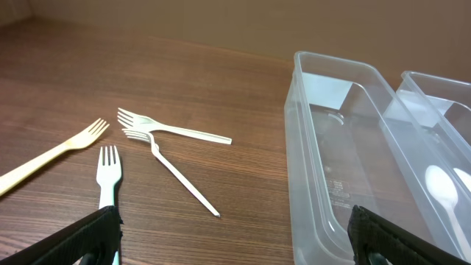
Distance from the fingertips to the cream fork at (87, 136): 29 centimeters.
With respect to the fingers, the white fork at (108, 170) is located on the left.
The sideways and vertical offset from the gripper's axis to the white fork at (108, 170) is 15 centimeters left and 9 centimeters down.
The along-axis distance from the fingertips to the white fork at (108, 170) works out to 16 centimeters.
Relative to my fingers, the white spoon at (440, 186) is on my right.
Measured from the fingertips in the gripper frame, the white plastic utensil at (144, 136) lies 12 centimeters left, 7 centimeters down and 22 centimeters forward.
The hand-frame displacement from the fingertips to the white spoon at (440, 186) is 21 centimeters right, 8 centimeters down and 12 centimeters forward.
